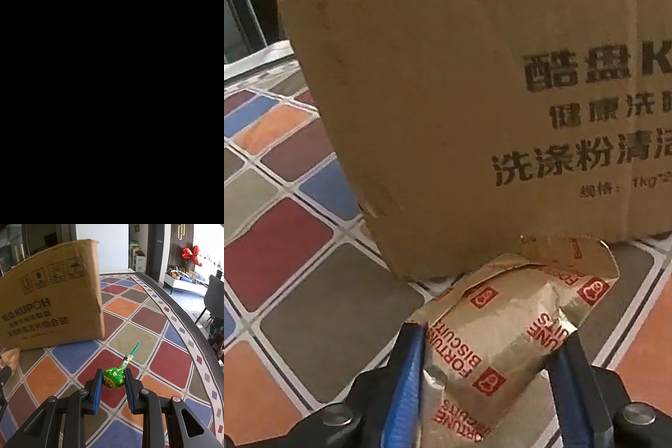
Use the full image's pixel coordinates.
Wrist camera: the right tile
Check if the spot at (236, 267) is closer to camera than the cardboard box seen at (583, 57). nope
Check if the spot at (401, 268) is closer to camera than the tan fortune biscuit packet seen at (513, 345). nope
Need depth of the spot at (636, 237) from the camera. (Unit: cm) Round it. 17 centimetres
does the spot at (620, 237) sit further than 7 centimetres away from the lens yep
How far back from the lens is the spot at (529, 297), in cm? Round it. 11 centimetres
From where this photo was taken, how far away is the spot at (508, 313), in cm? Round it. 11 centimetres
